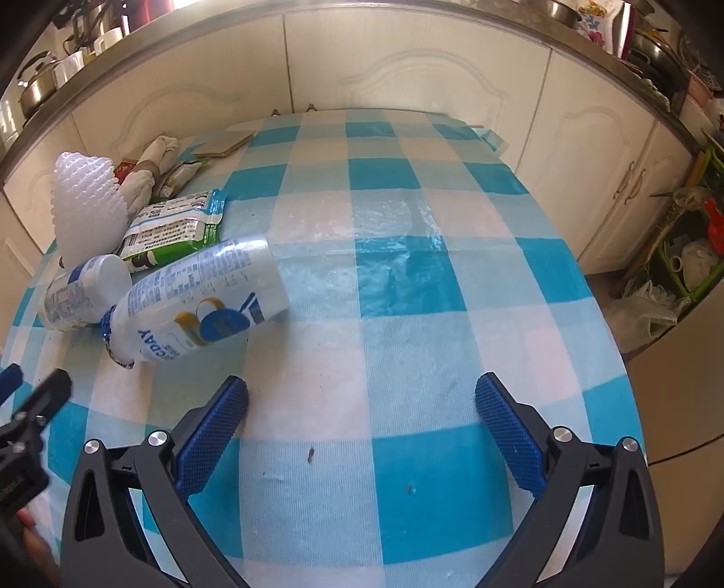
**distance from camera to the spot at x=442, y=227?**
6.8 in

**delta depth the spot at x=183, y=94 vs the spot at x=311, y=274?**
4.0 in

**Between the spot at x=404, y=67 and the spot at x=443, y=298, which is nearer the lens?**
The spot at x=443, y=298

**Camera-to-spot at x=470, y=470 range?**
3.6 in

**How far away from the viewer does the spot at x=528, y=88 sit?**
11.4 in

